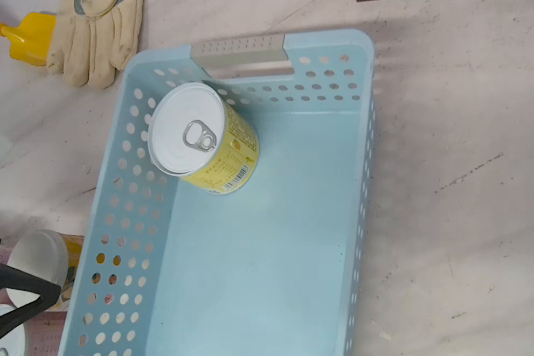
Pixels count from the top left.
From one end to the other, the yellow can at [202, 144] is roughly 95 mm.
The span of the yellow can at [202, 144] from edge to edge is 66 mm.
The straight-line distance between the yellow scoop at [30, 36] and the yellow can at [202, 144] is 395 mm.
